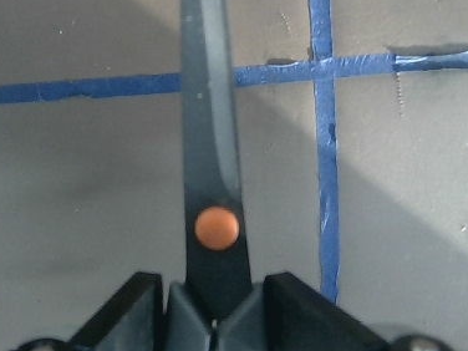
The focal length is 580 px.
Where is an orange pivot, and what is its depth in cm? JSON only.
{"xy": [215, 224], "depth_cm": 14.3}
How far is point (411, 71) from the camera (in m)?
0.295
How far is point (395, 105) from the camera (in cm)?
29.9
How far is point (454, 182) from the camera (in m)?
0.307
